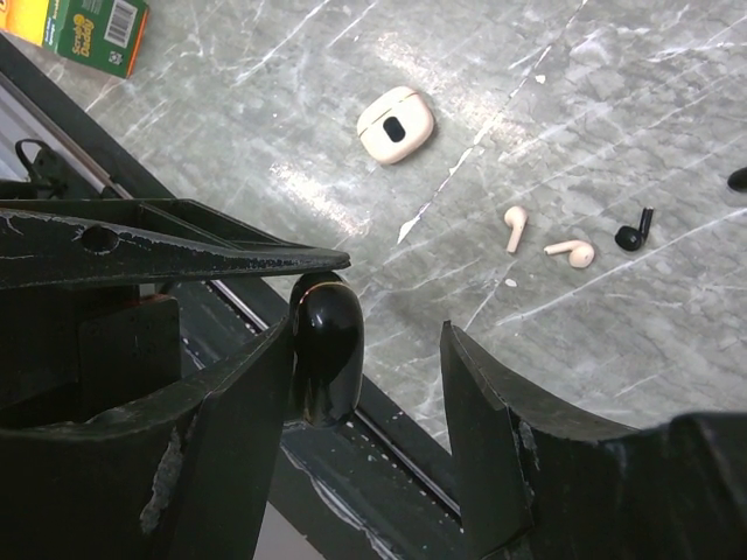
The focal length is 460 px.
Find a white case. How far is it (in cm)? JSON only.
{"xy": [395, 124], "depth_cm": 32.4}
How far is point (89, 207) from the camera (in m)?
0.154
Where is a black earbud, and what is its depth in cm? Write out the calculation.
Pixel: (633, 233)
Edges: (621, 247), (653, 214)
Apparent span = sqrt((653 - 621)^2 + (247 - 214)^2) = 46 px
Real span: about 2.9 cm
Depth = focal length * real span / apparent span = 460 * 2.9 / 46 = 29.0 cm
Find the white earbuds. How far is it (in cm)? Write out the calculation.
Pixel: (515, 228)
Edges: (515, 205), (515, 250)
Apparent span = 250 - 205 = 45 px
Real span: about 3.0 cm
Depth = focal length * real span / apparent span = 460 * 3.0 / 45 = 30.7 cm
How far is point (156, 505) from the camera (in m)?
0.062
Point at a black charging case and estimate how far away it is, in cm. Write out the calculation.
Pixel: (328, 350)
Edges: (323, 426), (329, 274)
Apparent span = sqrt((329 - 323)^2 + (426 - 274)^2) = 152 px
Real span: about 5.2 cm
Depth = focal length * real span / apparent span = 460 * 5.2 / 152 = 15.7 cm
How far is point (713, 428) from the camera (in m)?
0.033
